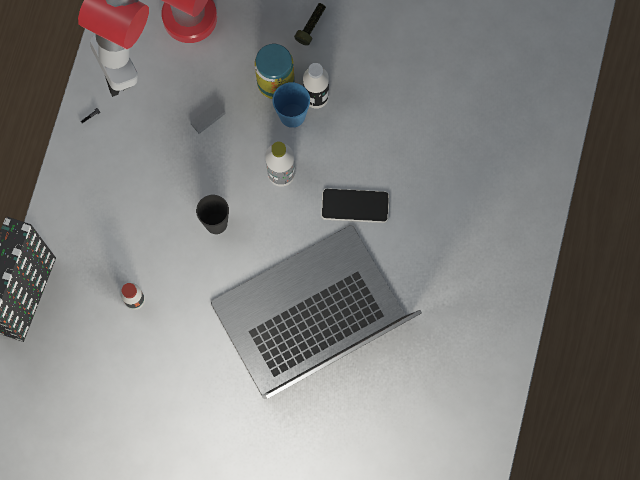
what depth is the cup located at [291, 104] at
The cup located at [291, 104] has a depth from the camera of 10.8 feet.

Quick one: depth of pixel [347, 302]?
From the lens, pixel [347, 302] is about 10.4 feet away.

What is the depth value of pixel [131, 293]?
Pixel [131, 293] lies at roughly 10.1 feet from the camera.

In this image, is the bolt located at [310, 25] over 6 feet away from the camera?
Yes.

